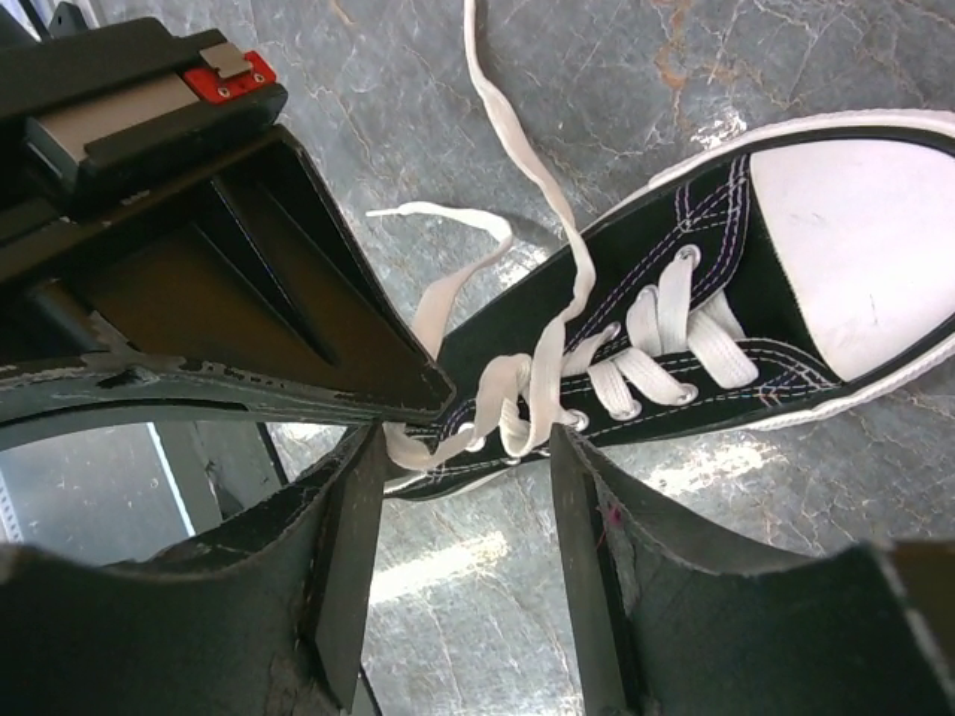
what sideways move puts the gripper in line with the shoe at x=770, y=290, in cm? About 8.3 cm to the right, I think.
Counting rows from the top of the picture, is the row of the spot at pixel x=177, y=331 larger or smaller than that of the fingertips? The row number is smaller for the spot at pixel x=177, y=331.
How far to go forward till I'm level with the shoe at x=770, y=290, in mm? 36 mm from the fingertips.
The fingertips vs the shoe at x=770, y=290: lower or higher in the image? The fingertips are lower in the image.
